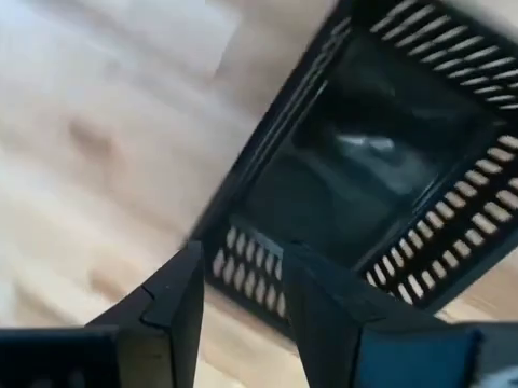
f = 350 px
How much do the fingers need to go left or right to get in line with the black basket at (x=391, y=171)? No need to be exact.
right: 0.09 metres

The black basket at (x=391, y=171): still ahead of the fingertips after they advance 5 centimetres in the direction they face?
yes

